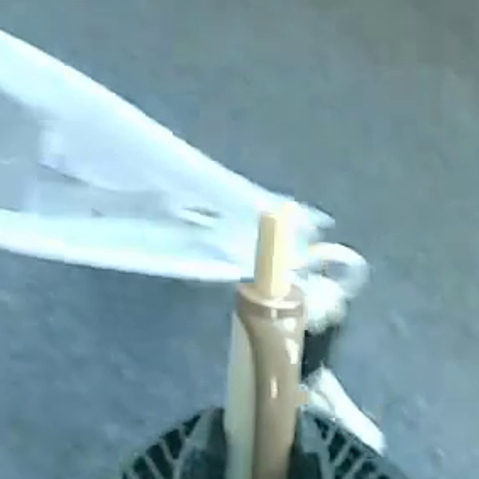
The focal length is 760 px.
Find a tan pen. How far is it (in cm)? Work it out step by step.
Location: (266, 324)
Endpoints: (228, 446), (290, 451)
Size in pixels = sqrt((290 - 228)^2 + (451 - 446)^2) = 62 px
Real size: about 1.0 cm
Distance = focal length * real size / size in pixels = 760 * 1.0 / 62 = 12.3 cm
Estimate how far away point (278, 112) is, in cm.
39.5
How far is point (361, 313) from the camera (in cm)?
34.9
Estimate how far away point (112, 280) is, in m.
0.348
